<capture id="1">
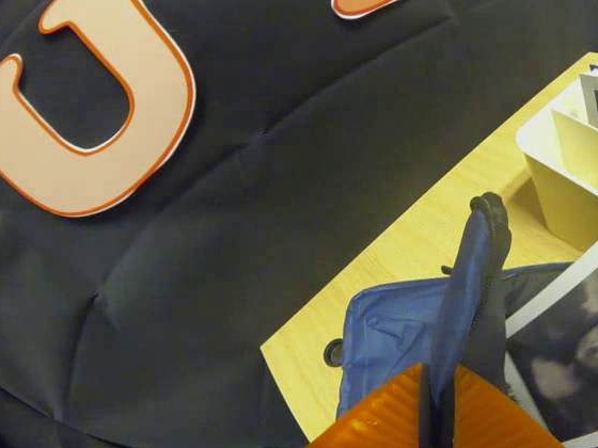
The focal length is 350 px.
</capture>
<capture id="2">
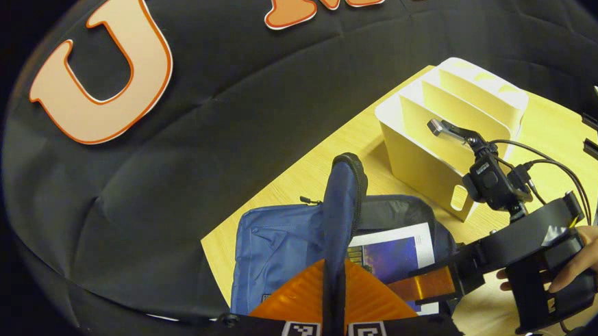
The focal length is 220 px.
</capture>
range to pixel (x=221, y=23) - 281 millimetres
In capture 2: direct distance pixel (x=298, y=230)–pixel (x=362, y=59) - 518 millimetres
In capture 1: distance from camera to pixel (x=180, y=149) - 395 millimetres
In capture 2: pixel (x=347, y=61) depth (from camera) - 501 millimetres
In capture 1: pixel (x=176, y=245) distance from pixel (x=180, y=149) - 156 millimetres
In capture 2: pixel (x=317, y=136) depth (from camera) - 634 millimetres
